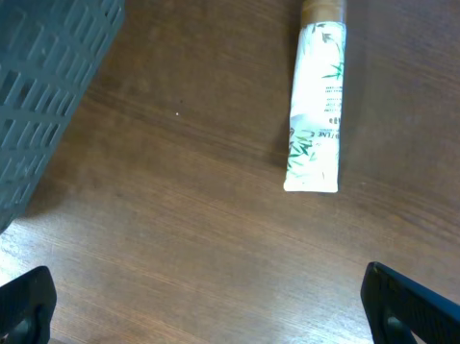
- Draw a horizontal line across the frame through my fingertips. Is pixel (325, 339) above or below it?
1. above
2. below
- 2. below
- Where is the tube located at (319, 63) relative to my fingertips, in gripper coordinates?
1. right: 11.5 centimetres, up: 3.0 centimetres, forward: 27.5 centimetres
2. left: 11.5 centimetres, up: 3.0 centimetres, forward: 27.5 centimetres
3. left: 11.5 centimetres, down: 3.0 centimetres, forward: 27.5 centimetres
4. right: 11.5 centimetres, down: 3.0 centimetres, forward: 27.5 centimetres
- 1. right: 11.5 centimetres, up: 3.0 centimetres, forward: 27.5 centimetres
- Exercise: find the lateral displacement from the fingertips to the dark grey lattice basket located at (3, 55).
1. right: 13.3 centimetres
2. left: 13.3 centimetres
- 2. left: 13.3 centimetres
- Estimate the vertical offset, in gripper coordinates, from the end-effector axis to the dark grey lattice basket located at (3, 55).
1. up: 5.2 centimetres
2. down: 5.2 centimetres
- 1. up: 5.2 centimetres
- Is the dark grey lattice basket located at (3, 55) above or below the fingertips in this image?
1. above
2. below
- 1. above
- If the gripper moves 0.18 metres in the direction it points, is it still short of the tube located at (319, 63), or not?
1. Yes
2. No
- 1. Yes
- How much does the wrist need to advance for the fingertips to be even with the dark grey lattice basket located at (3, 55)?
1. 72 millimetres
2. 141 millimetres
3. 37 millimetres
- 2. 141 millimetres
